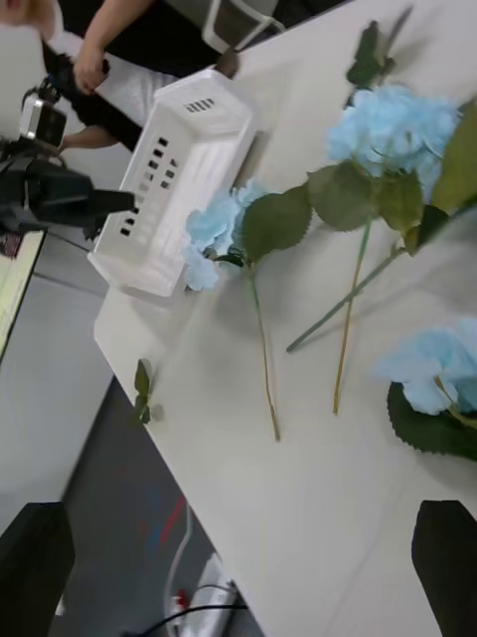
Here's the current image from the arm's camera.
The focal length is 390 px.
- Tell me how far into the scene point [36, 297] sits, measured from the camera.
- 2.267 metres
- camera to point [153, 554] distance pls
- 1.806 metres
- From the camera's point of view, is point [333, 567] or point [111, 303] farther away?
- point [111, 303]
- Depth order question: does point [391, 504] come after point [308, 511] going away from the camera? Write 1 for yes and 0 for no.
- 0
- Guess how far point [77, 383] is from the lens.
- 2.614 metres
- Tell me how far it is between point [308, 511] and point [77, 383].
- 2.519 metres
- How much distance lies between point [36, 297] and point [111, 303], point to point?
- 1.533 metres
